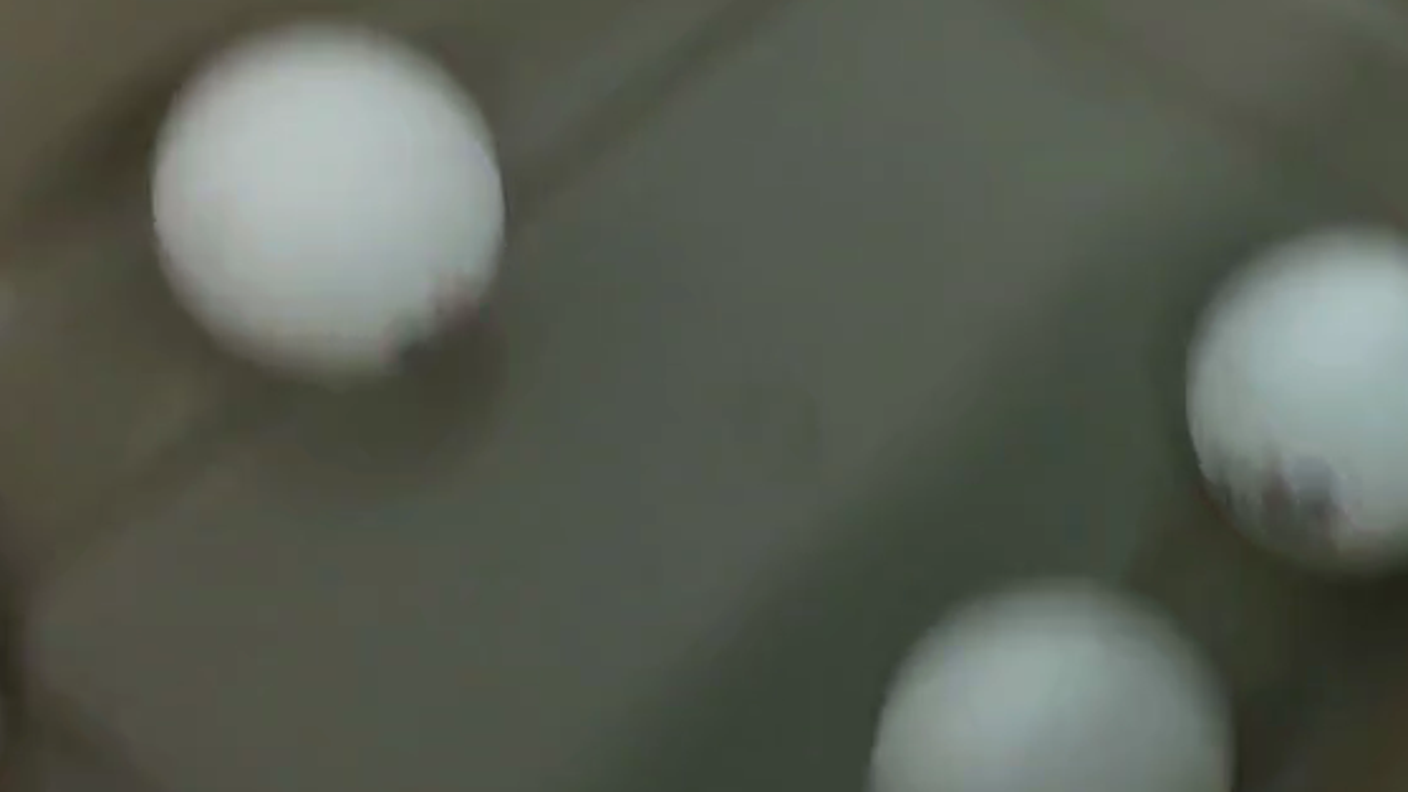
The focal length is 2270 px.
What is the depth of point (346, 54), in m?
0.28
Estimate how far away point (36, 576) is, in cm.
27.3
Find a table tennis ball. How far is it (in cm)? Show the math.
Location: (321, 195)
Edges: (152, 203), (503, 203)
Apparent size = 503 - 152 = 351 px
Physical size ≈ 4.2 cm
Distance from the camera = focal length × physical size / apparent size = 2270 × 4.2 / 351 = 27.2 cm
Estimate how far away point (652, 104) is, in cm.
31.9
